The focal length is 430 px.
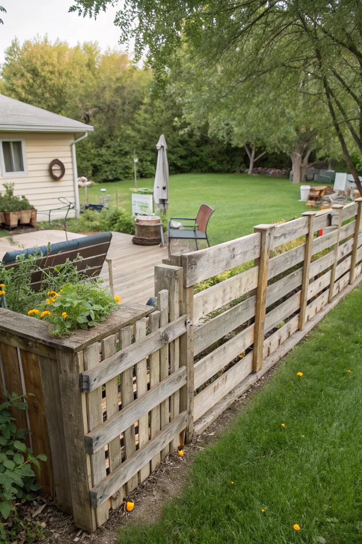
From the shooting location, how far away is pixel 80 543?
217 cm

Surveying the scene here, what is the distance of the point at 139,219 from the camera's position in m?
9.32

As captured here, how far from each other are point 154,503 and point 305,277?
297cm

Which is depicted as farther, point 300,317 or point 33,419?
point 300,317

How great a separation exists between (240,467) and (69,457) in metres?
1.14

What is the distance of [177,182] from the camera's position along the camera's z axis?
27656 millimetres

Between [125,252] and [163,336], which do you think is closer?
[163,336]

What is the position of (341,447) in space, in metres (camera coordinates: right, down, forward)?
(1.08, 1.18, 2.87)

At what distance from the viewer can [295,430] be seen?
10.0 ft

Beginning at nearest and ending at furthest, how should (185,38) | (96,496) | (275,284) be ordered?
(96,496) → (275,284) → (185,38)

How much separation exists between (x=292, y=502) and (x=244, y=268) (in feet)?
9.44

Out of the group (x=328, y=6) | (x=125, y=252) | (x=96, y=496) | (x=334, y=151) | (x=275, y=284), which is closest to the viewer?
(x=96, y=496)

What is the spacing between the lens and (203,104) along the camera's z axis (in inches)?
303

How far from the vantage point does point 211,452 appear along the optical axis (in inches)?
112

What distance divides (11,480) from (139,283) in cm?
443

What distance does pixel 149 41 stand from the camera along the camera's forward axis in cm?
569

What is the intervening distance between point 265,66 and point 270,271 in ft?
12.7

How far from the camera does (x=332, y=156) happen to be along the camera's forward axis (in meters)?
21.0

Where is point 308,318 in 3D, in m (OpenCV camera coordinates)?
(1.53, 0.55, 5.07)

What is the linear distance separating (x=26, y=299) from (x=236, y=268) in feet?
8.73

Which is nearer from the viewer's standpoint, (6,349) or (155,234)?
(6,349)

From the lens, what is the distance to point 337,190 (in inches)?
744

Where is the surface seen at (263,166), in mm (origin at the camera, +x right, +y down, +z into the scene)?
(6506, -8262, 33500)
